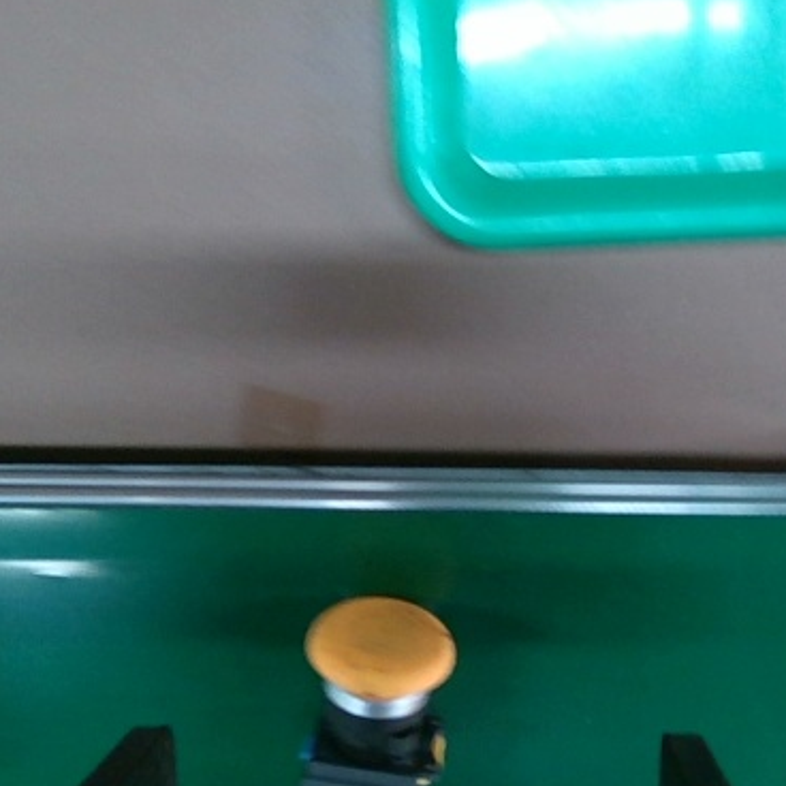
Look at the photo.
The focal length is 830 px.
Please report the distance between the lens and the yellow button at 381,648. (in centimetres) About 22.6cm.
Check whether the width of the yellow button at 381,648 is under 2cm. No.
